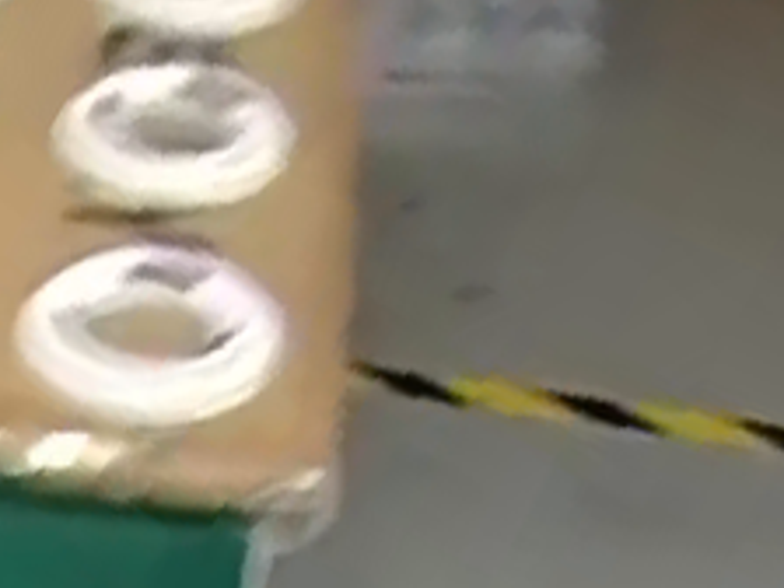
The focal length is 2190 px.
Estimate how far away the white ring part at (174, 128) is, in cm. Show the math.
Edge pixels: (52, 137), (295, 137)
Actual size: about 8.1 cm
Apparent size = 295 - 52 = 243 px
Depth = focal length * actual size / apparent size = 2190 * 8.1 / 243 = 73.0 cm
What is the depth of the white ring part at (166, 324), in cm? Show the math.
Edge pixels: (13, 334), (286, 334)
Actual size: about 8.0 cm
Apparent size = 286 - 13 = 273 px
Depth = focal length * actual size / apparent size = 2190 * 8.0 / 273 = 64.2 cm
